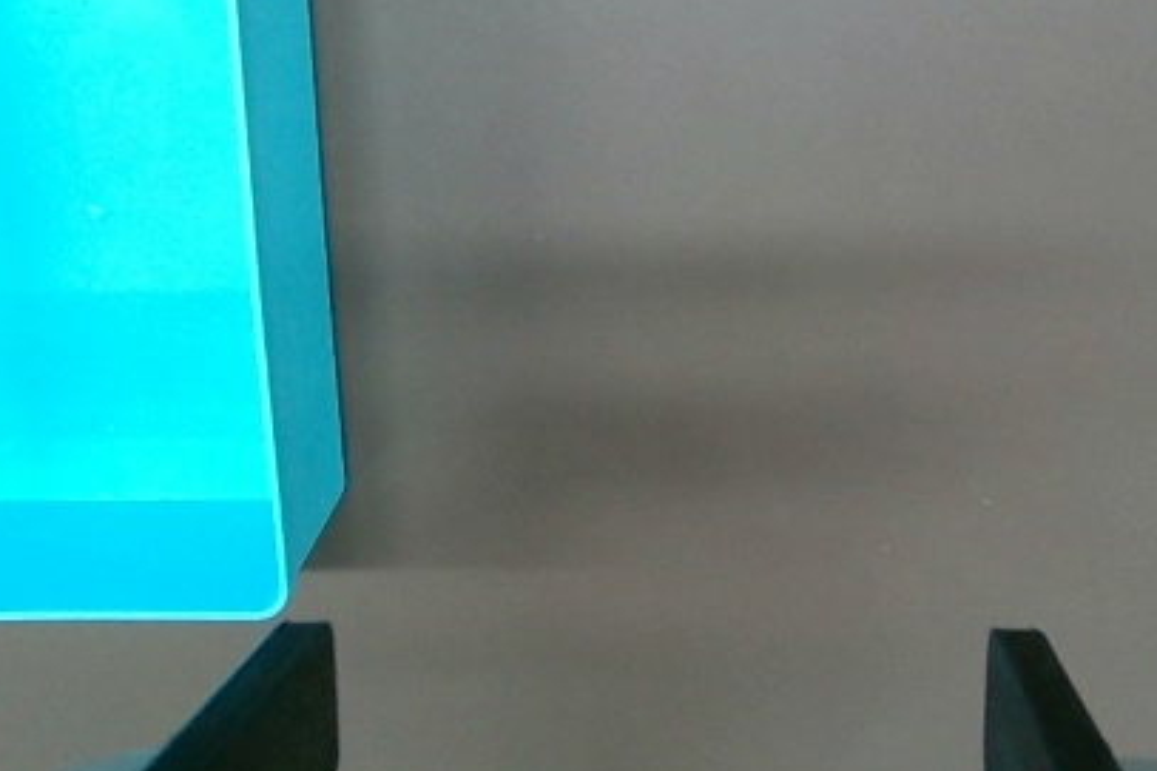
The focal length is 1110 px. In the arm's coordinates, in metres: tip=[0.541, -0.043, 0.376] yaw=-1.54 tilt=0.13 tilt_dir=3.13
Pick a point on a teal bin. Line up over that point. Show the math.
Teal bin: pixel (297, 280)
Spot straight below the gripper: (718, 189)
Error right in the picture ≈ -0.190 m
Error up in the picture ≈ -0.026 m
Picture right, in the arm's axes = (cos(yaw), sin(yaw)) = (cos(-1.54), sin(-1.54)) = (0.031, -1.000)
Picture up, in the arm's axes = (-sin(yaw), cos(yaw)) = (1.000, 0.031)
Move = error right * picture right + error up * picture up = -0.190 * (0.031, -1.000) + (-0.026) * (1.000, 0.031) = (-0.032, 0.189) m
Goal = tip + move = (0.541, -0.043) + (-0.032, 0.189) = (0.509, 0.146) m
Distance to move = sqrt((-0.032)^2 + 0.189^2) = 0.192 m
Already lined up (within 0.02 m)? 0.192 >= 0.02, so no
